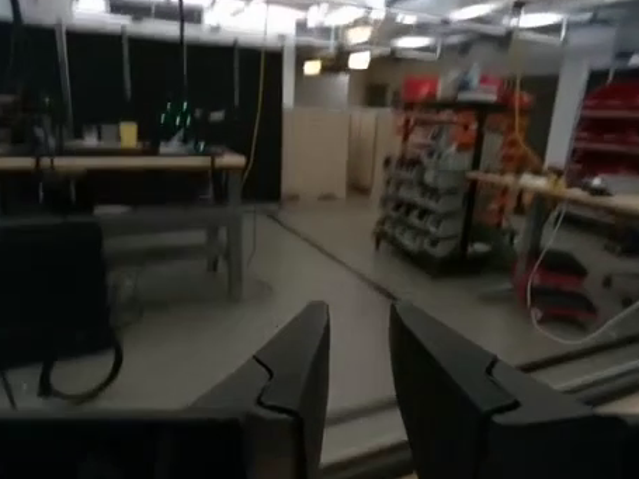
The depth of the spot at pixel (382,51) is 538.0 centimeters.
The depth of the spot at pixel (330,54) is 532.9 centimeters.
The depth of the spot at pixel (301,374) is 6.9 centimeters.
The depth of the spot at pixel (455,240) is 363.6 centimeters.
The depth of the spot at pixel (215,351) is 223.2 centimeters.
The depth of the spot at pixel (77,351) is 195.8 centimeters.
